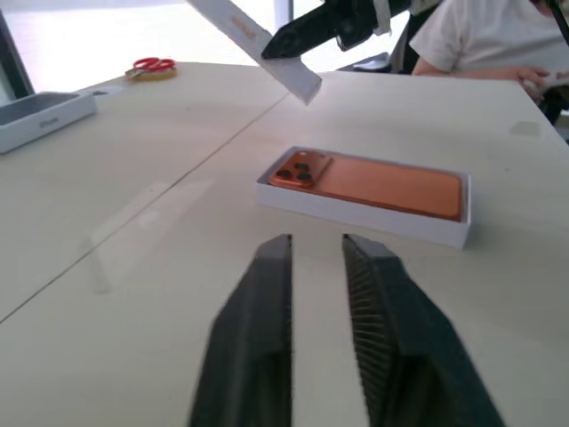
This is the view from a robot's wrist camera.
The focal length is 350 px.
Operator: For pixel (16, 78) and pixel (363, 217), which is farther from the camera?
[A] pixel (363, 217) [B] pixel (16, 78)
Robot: B
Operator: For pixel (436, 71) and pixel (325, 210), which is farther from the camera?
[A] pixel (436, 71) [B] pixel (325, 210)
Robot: A
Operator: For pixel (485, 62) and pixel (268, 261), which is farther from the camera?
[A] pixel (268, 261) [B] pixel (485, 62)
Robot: B
